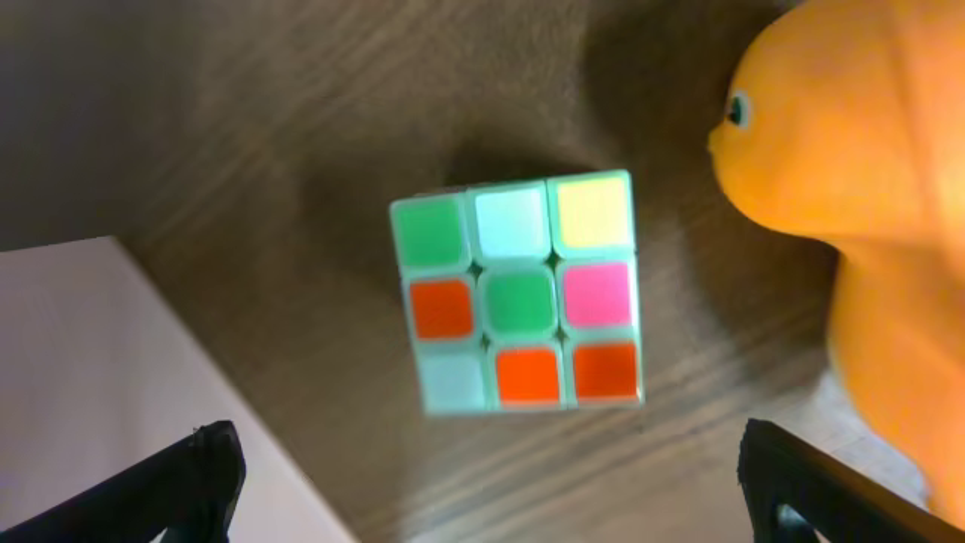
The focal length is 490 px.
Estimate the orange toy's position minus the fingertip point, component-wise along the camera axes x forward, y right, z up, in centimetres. (0.9, 7.8, 6.3)
